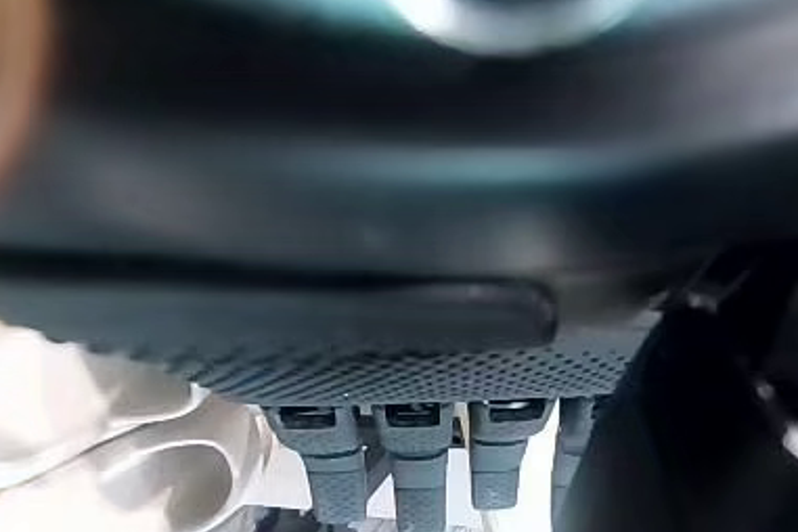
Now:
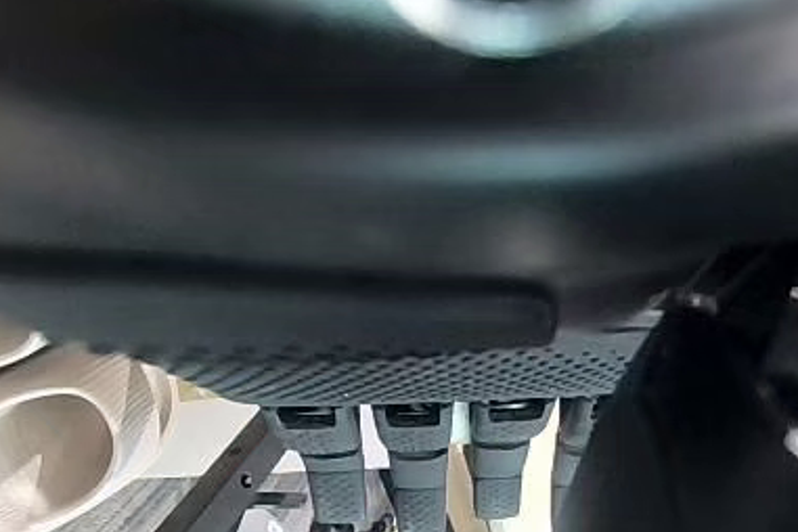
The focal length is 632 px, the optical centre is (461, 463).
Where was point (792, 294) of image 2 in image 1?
on the gripper
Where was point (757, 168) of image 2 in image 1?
on the gripper
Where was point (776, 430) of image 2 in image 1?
on the gripper
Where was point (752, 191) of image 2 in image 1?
on the gripper
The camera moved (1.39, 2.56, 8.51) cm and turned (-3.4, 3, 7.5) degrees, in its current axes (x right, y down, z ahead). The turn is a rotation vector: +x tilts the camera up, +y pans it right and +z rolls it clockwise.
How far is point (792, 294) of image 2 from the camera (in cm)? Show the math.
In image 1: it moves with the camera, so can't triangulate
Depth by eye: about 5.0 cm
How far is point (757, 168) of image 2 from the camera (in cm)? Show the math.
In image 1: it moves with the camera, so can't triangulate
Depth by eye: about 4.8 cm
